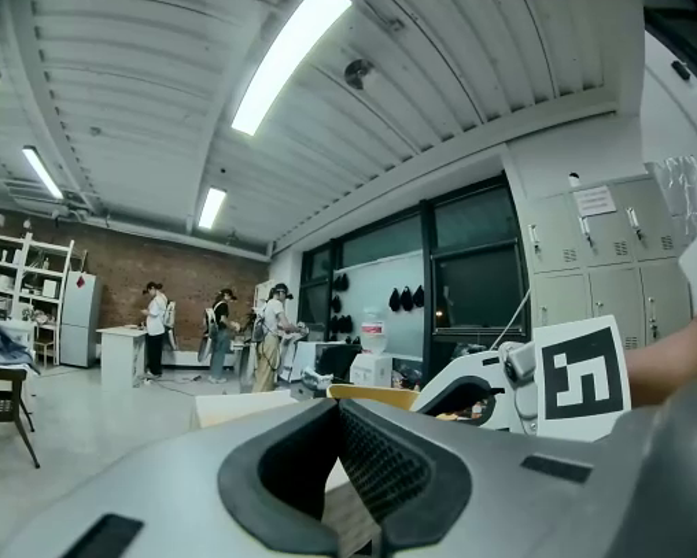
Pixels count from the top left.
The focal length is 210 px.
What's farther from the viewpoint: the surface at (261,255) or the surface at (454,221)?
The surface at (261,255).

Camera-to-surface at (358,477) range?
0.07 m.

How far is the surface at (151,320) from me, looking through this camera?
2.92 m.

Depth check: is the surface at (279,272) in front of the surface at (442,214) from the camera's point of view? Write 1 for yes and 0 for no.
0

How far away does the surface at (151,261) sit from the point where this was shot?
3.49 m.

